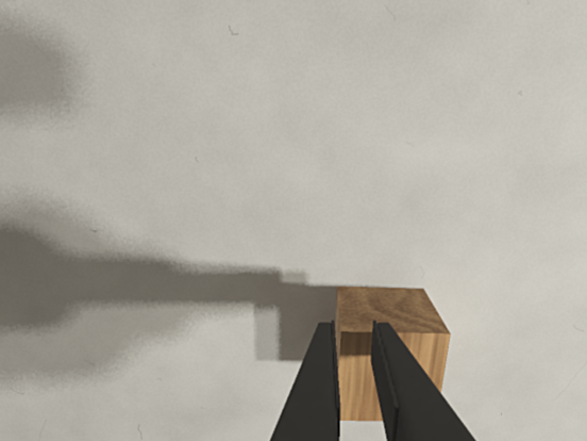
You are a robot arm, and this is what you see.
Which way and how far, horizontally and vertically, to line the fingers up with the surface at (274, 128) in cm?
Needs 2.6 cm to the left and 6.3 cm up to point at the surface at (274, 128).

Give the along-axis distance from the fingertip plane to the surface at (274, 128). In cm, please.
About 4.3 cm along the axis.

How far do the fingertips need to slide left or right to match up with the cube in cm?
Should be 0.2 cm to the right.

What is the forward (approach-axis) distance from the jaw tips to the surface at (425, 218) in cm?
4.1 cm more.

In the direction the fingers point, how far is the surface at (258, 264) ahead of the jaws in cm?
Approx. 4.1 cm.

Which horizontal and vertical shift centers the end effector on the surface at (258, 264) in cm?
It needs 3.5 cm to the left and 1.0 cm up.

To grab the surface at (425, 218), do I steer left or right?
Right, that's it.

